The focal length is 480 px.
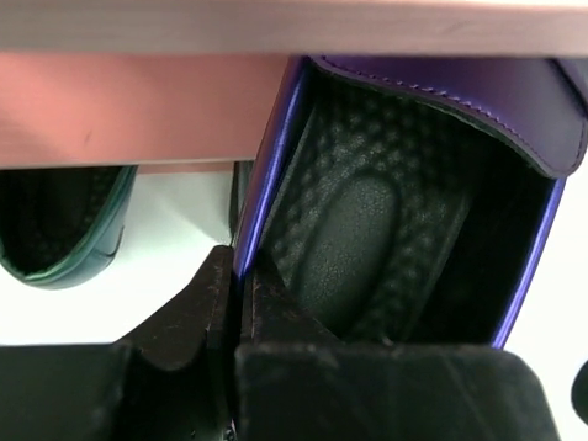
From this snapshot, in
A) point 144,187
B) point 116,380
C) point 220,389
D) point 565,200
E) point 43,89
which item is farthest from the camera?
point 565,200

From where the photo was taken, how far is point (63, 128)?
0.596 feet

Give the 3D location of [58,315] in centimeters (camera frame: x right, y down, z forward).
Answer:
(-18.1, 7.3, 36.0)

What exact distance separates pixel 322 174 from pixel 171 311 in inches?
3.09

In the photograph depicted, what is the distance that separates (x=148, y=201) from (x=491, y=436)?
37.0 cm

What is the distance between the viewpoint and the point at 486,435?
0.101 ft

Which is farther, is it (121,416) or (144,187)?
(144,187)

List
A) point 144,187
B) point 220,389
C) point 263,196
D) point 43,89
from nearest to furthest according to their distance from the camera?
point 220,389, point 263,196, point 43,89, point 144,187

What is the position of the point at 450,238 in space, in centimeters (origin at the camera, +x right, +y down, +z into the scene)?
(5.1, 0.6, 16.1)

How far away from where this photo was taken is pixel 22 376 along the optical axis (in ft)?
0.103

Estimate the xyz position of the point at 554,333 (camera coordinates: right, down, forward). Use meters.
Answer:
(0.254, 0.110, 0.491)

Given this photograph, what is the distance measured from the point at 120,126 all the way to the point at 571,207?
462 mm

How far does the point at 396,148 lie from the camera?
159 mm

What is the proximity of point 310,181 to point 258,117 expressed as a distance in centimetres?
5.9

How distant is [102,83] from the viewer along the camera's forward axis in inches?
7.30

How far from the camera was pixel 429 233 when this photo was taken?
0.527 feet

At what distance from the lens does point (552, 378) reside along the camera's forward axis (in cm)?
49.2

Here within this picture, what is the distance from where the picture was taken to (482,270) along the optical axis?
0.149 metres

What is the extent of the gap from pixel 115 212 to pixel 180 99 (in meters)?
0.095

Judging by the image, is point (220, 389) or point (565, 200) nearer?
point (220, 389)

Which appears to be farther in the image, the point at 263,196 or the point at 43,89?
the point at 43,89

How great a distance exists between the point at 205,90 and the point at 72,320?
0.251 meters

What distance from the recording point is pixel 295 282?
0.157 m
